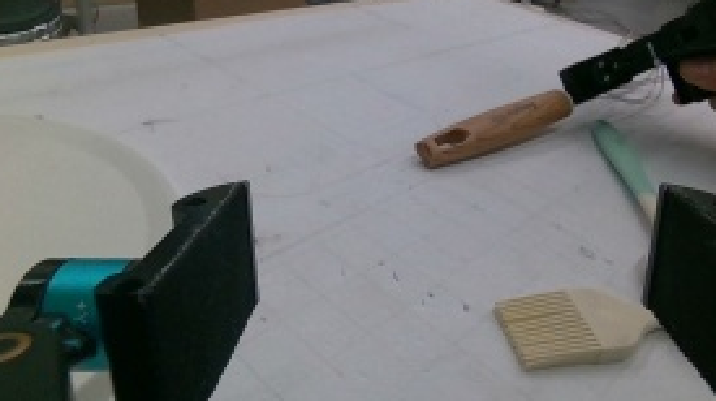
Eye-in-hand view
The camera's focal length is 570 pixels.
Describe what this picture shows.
Two dark gripper jaws frame a white work surface with a pale-bristled brush on the right, a round white object on the left, and a wooden-handled tool held above the surface by another black gripper.
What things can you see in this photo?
A brush with pale bristles, a green handle, a wooden handle held by a black gripper, a round white object and two dark gripper jaws are in view.
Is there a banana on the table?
No, there isn't one.
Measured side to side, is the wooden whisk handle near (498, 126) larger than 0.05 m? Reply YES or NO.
NO
